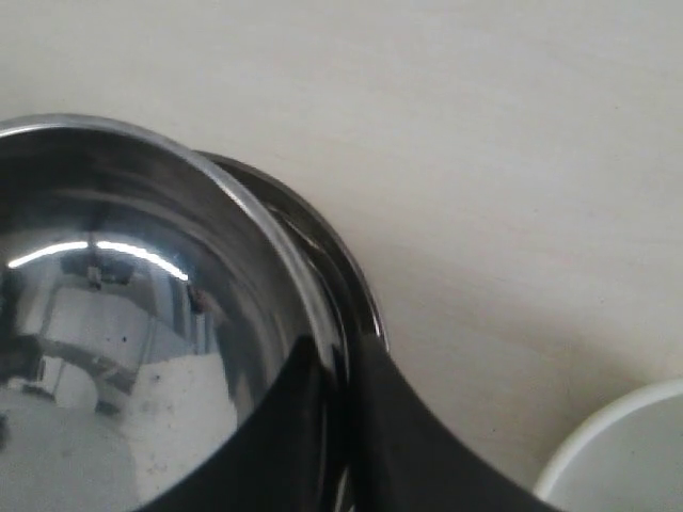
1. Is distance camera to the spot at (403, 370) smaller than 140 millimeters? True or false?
false
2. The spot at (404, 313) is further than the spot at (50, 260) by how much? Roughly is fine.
about 59 millimeters
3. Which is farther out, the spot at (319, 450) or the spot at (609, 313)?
the spot at (609, 313)
